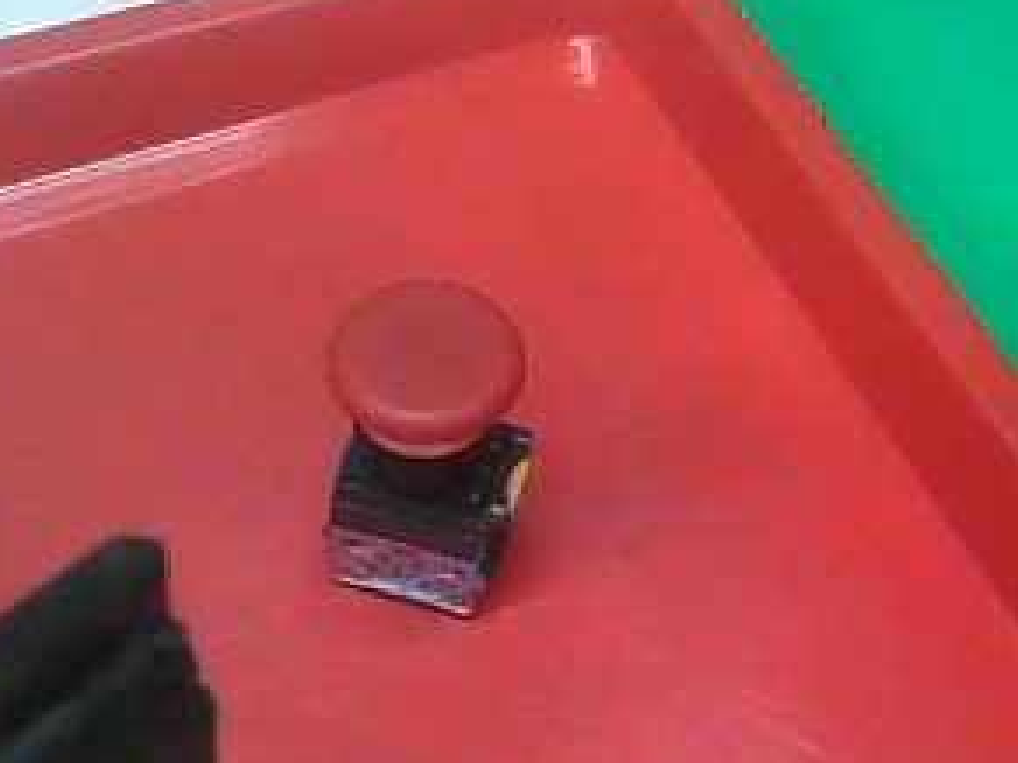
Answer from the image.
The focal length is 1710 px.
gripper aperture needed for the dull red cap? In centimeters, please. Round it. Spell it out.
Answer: Four centimetres.
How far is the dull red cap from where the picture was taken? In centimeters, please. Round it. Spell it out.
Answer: Thirty-three centimetres.
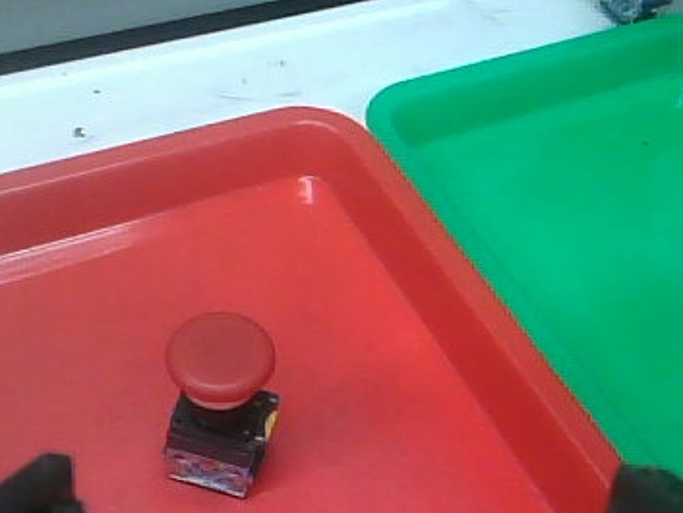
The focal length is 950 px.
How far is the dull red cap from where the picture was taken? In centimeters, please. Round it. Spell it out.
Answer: Thirty-three centimetres.
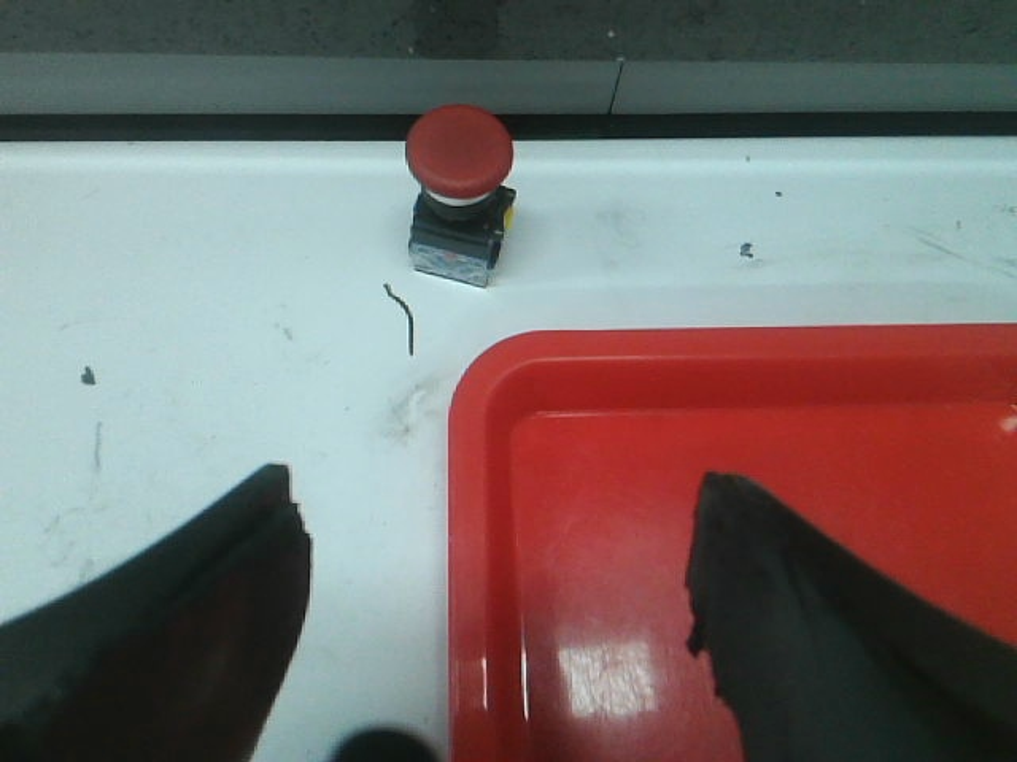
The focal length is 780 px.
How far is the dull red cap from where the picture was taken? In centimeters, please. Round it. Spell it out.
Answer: Twenty-eight centimetres.
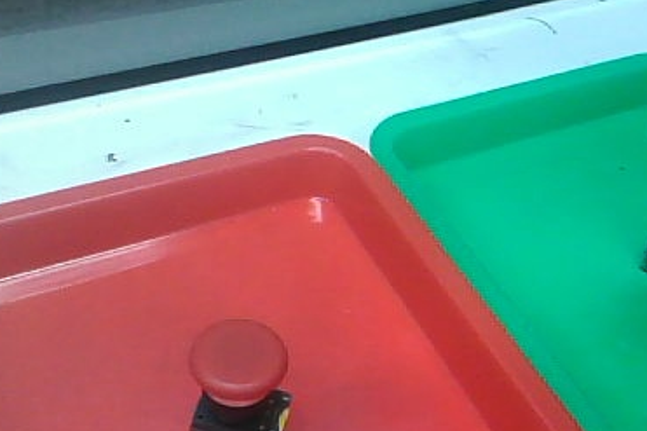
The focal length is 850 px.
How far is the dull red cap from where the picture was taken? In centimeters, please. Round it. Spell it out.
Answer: Thirty-three centimetres.
